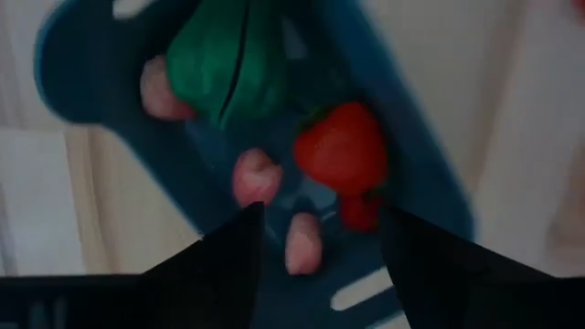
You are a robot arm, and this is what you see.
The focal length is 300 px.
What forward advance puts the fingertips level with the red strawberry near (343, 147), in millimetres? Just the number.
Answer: 26
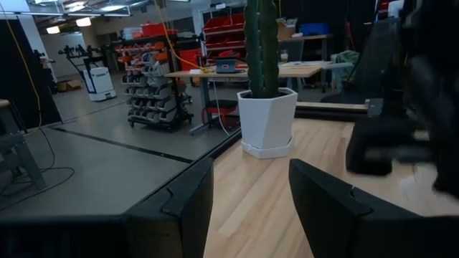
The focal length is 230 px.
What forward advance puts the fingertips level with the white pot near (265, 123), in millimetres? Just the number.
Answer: 378
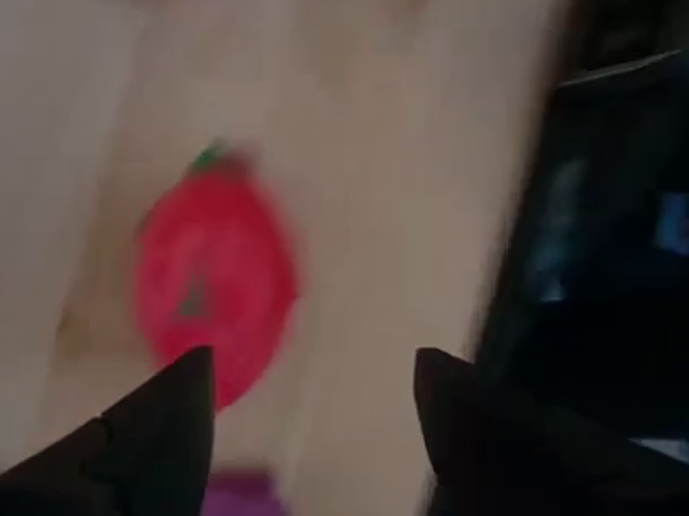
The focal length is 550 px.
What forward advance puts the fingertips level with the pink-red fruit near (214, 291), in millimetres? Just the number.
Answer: 42
